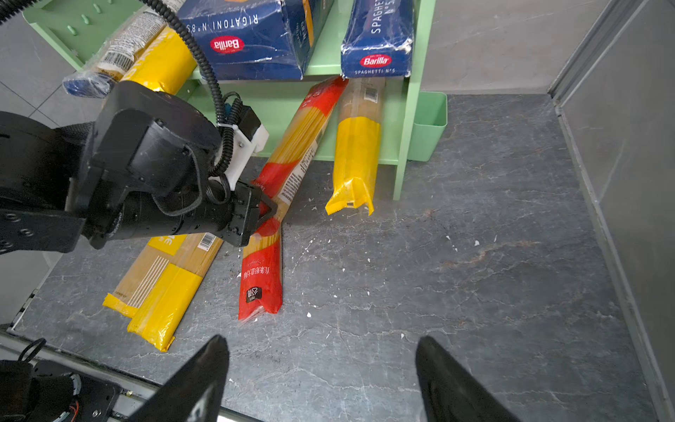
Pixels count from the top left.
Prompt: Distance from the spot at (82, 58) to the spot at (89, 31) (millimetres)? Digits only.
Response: 46

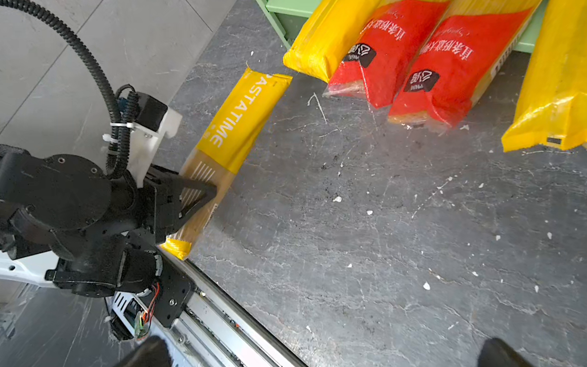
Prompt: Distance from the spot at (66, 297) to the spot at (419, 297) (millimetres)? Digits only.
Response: 638

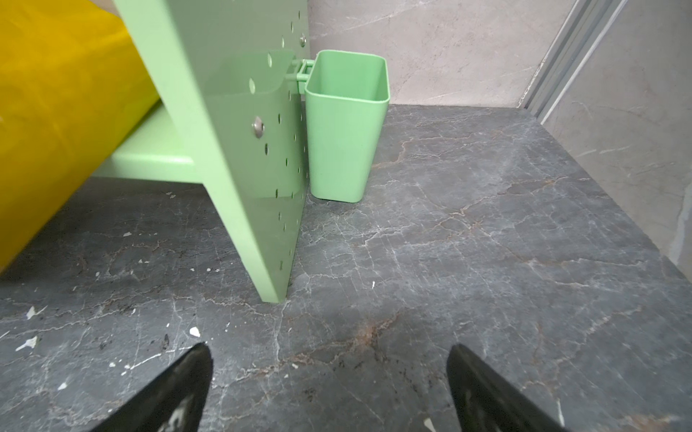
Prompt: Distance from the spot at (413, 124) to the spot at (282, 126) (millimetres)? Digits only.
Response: 259

